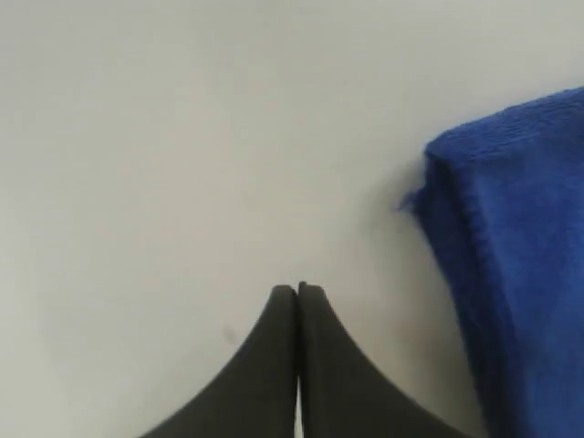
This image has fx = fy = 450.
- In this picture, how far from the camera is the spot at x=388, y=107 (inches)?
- About 7.0 inches.
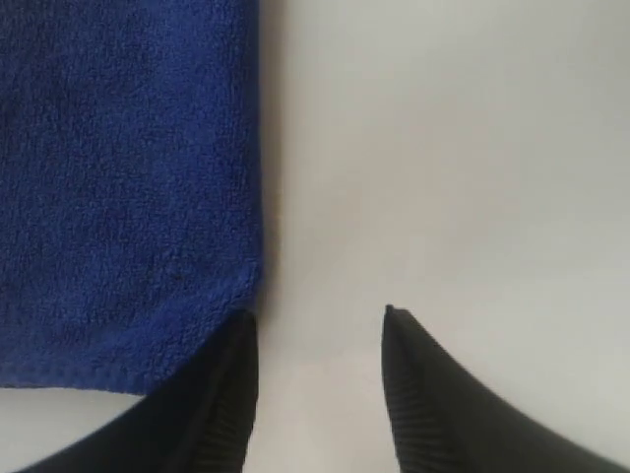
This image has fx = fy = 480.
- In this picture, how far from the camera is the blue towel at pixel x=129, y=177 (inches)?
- About 6.4 inches.
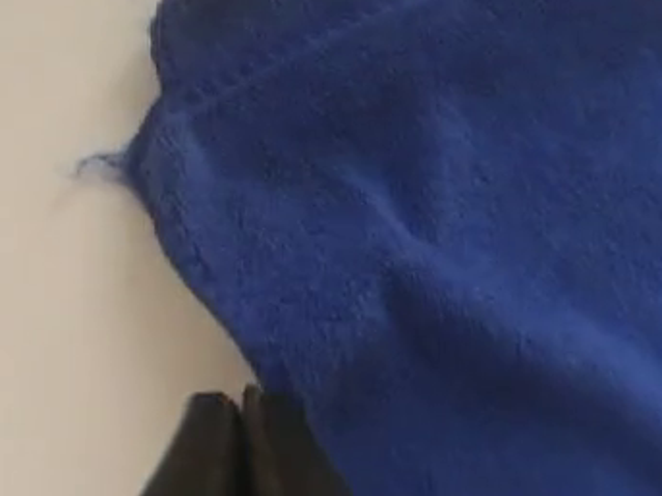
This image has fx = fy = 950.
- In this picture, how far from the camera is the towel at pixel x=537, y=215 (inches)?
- About 9.3 inches.
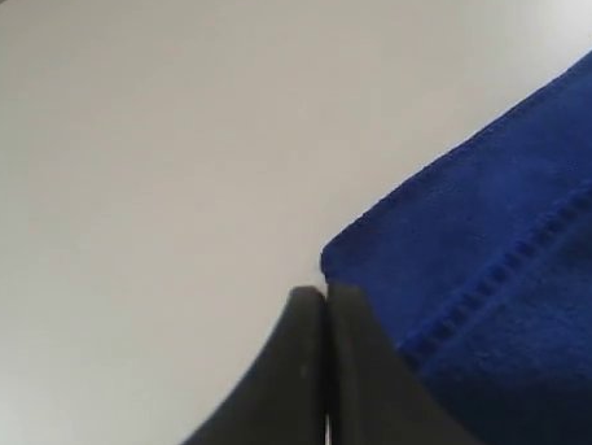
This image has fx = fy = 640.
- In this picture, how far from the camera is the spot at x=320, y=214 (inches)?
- About 11.0 inches.
